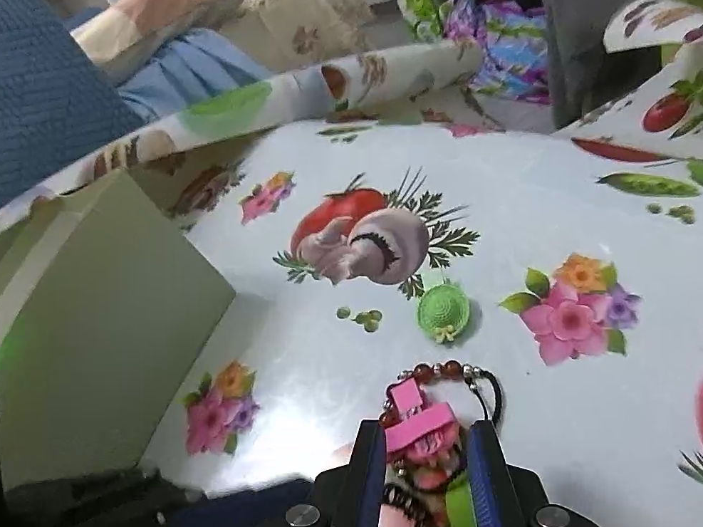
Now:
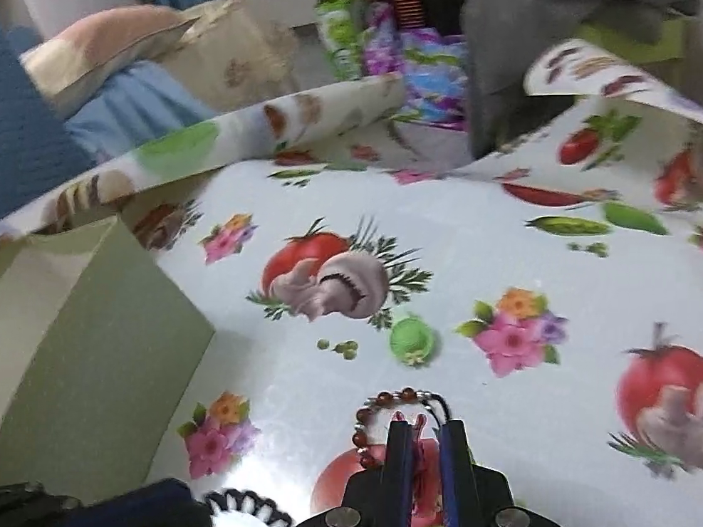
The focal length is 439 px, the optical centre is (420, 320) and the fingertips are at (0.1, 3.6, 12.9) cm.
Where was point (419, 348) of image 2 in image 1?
[450, 323]
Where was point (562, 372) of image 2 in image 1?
[628, 364]
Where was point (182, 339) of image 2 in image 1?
[196, 302]
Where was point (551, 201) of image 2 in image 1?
[628, 158]
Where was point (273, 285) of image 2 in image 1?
[302, 245]
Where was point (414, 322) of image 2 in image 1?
[448, 290]
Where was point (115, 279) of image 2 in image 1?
[116, 233]
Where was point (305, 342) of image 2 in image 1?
[325, 309]
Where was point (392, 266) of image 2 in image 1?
[434, 225]
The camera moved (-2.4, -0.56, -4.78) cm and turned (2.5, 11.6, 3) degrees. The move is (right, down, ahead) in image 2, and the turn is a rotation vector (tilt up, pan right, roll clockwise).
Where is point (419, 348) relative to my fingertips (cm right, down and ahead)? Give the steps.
Same point in image 1: (450, 323)
Lens distortion: small
Corrected for the turn = (450, 323) rotated by (-2.5, -11.6, -3) degrees = (361, 343)
Parallax in x = 361 - 419 = -58 px
Pixels from centre = 361 - 420 = -59 px
Depth = (focal length * move right - pixels from centre * move ahead) / parallax = (439 * (-2.4) - (-59) * (-4.78)) / (-58) = (-1053.6 - 282.02) / (-58) = -1335.62 / (-58) = 23.0 cm
Right of the camera = (x - centre x) * depth / focal length = (419 - 420) * 23.0 / 439 = -0.1 cm
Down from the camera = (y - centre y) * depth / focal length = (348 - 320) * 23.0 / 439 = 1.5 cm
Offset = (right, down, depth) - fingertips = (-0.1, 1.5, 23.0) - (0.1, 3.6, 12.9) = (-0.2, -2.1, 10.1) cm
Between the fingers? no
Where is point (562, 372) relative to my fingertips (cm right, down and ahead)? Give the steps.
Same point in image 1: (628, 364)
Lens distortion: too large to triangulate
Estimated depth: about 22.2 cm
Right of the camera: about 7.5 cm
Down from the camera: about 2.7 cm
Offset = (right, down, depth) - fingertips = (7.5, 2.7, 22.2) - (0.1, 3.6, 12.9) = (7.4, -0.9, 9.3) cm
Between the fingers? no
